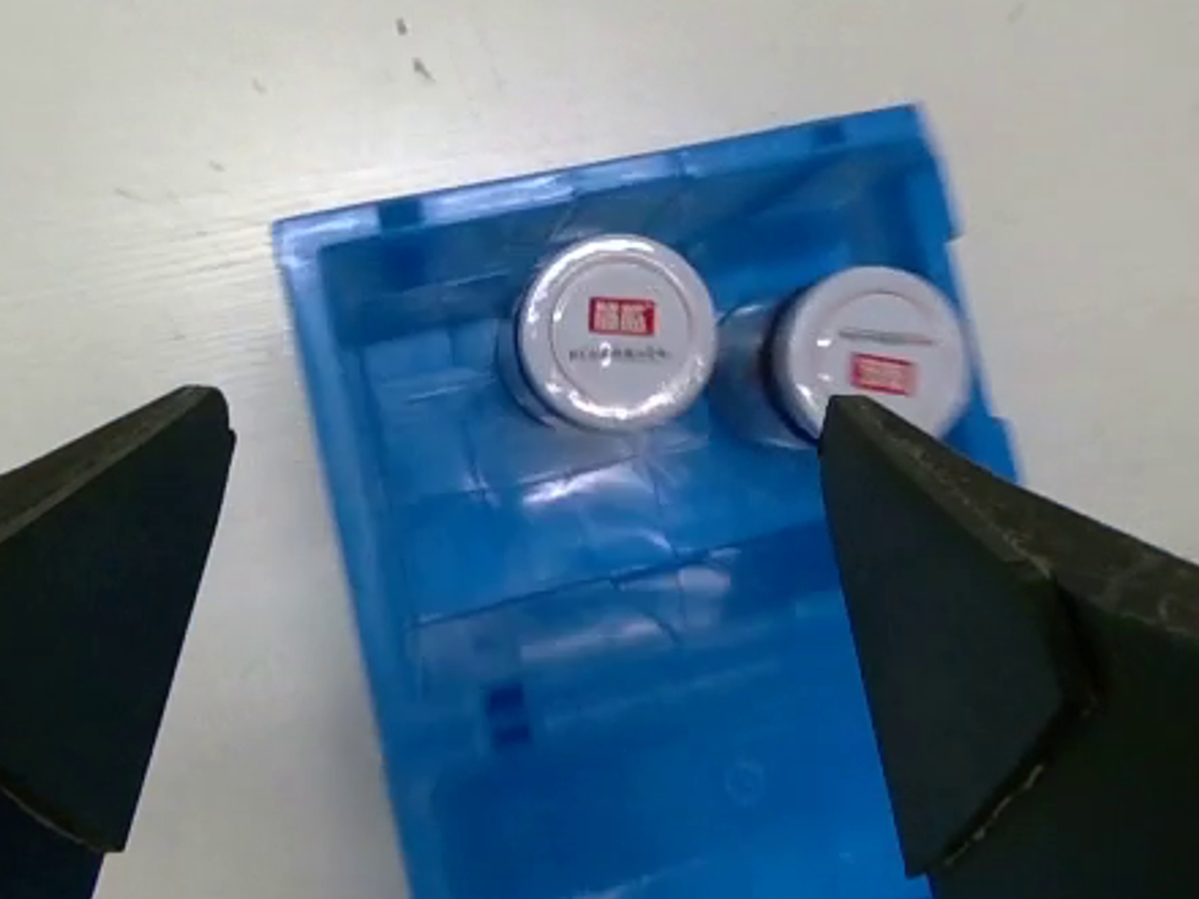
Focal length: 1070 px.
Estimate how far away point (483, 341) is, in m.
0.422
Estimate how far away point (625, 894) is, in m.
0.402
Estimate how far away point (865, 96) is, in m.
0.460
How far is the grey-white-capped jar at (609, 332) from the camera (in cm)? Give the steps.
True span: about 6.0 cm
Edges: (609, 235), (609, 429)
Span in pixels = 429 - 235 = 194 px
Depth = focal length * true span / span in pixels = 1070 * 6.0 / 194 = 33.1 cm
